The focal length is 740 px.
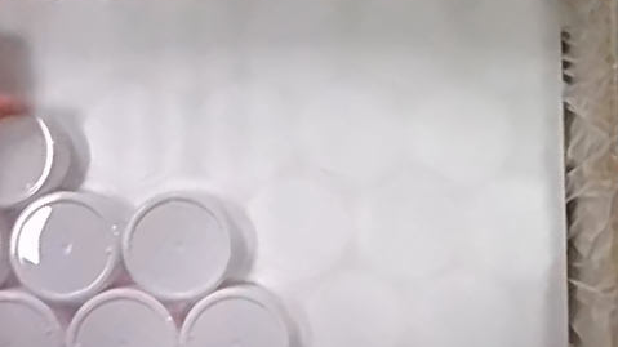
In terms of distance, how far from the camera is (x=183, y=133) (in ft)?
1.792

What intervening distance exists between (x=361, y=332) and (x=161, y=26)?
26.8 centimetres

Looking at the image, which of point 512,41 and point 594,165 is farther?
point 512,41

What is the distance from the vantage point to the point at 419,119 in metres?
0.540

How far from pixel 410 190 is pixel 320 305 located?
0.106 m

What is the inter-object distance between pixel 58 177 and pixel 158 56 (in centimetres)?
11.5

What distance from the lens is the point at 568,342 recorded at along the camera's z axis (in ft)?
1.716

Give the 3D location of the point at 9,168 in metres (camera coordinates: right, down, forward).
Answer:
(-0.208, -0.004, 0.509)

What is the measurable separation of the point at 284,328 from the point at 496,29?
0.864 feet

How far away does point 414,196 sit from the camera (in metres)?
0.536

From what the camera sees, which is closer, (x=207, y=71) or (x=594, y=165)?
(x=594, y=165)

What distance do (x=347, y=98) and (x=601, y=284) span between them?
213 millimetres

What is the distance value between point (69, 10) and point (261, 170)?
0.602ft

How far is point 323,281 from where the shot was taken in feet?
1.763

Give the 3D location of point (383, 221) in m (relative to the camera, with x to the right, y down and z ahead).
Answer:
(0.054, 0.035, 0.537)

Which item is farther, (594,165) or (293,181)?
(293,181)

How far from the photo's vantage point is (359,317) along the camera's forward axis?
535 millimetres

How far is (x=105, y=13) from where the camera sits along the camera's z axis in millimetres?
542

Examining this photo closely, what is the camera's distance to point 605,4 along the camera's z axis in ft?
1.500

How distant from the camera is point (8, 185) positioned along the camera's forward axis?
50.7cm

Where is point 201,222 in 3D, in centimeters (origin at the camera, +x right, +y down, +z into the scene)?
(-7.3, 3.3, 50.2)
